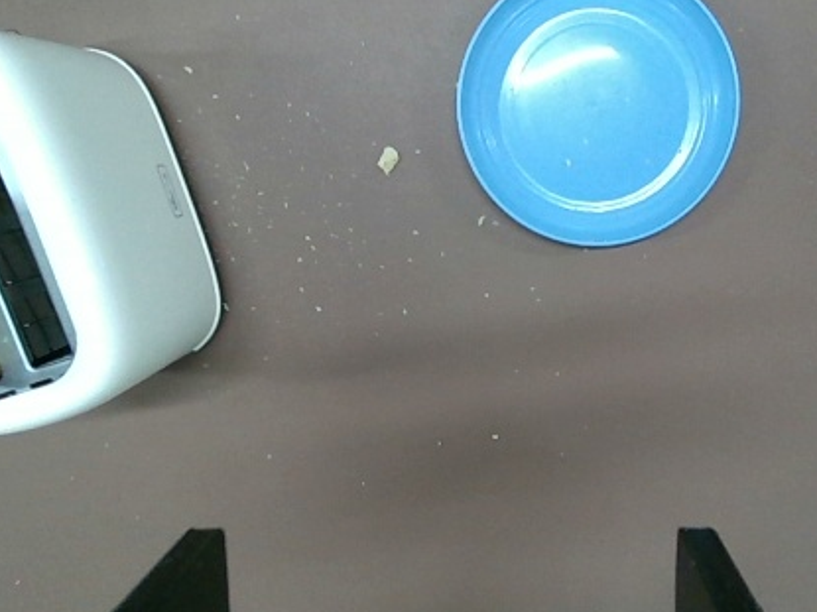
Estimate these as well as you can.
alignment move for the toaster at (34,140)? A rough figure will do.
Left by 24 centimetres, up by 10 centimetres.

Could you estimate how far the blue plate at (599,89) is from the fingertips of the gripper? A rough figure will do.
43 centimetres.

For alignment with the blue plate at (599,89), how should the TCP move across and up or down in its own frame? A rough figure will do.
Right by 8 centimetres, up by 15 centimetres.

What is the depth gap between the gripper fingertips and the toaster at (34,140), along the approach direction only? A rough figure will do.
25 centimetres.

